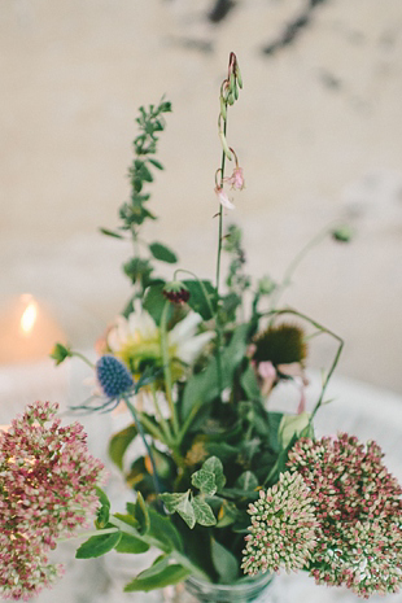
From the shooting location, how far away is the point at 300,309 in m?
1.39

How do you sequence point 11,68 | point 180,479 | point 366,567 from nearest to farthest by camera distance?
point 366,567 < point 180,479 < point 11,68

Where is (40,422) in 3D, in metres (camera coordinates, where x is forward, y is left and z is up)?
(0.50, 0.10, -0.07)

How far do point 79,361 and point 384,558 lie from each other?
17.9 inches

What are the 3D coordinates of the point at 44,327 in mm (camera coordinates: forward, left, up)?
(867, 161, -28)

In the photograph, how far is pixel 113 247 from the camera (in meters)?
1.31

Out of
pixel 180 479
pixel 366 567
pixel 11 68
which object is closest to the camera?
pixel 366 567

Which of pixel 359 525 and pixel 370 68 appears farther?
pixel 370 68

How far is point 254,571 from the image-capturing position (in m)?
0.51

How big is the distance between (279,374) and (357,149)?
729 mm

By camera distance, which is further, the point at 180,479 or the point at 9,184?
the point at 9,184

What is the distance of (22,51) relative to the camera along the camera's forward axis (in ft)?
3.73

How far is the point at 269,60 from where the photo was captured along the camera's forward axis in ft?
3.92

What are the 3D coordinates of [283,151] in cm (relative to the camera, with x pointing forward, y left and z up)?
(126, -12, 22)

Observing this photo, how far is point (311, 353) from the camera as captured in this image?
4.78ft

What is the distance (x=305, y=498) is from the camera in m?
0.49

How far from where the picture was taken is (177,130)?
1.21 meters

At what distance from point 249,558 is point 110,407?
18 centimetres

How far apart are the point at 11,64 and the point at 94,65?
11cm

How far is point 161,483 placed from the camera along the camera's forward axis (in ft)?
2.14

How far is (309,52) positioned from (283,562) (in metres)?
0.88

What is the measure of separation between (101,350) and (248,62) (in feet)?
2.19

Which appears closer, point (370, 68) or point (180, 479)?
point (180, 479)
